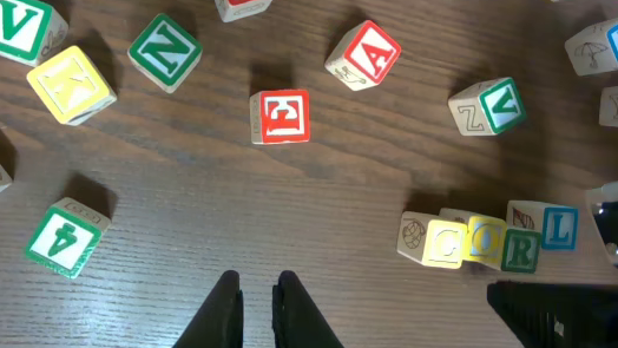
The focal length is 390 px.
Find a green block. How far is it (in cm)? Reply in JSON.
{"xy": [520, 238], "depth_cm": 25.8}
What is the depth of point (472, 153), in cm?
28.3
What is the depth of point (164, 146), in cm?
23.6
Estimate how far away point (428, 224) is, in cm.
24.4
